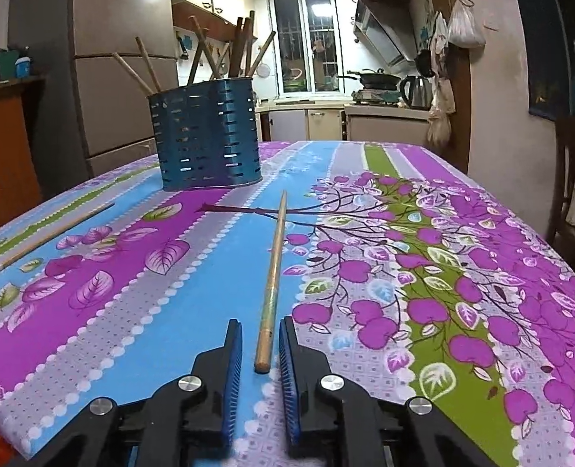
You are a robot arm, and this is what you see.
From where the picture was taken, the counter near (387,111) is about 5 ft away.
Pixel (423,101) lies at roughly 5 ft from the camera.
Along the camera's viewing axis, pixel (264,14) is 9 ft out.
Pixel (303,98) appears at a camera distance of 10 ft.
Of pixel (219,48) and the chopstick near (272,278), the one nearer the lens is the chopstick near (272,278).
